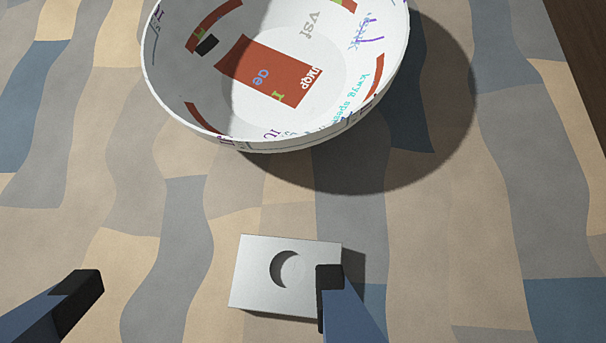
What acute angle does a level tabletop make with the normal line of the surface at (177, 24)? about 21 degrees
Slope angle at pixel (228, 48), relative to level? about 31 degrees
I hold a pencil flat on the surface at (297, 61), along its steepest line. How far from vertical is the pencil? about 90 degrees
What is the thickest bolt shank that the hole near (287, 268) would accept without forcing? about 2.1 cm
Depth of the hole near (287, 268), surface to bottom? about 0.6 cm
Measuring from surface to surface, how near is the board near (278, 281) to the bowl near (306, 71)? about 4.9 cm
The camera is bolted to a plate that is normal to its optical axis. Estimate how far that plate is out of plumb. about 67 degrees
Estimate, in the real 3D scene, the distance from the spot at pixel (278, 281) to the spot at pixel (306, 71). about 15.6 cm
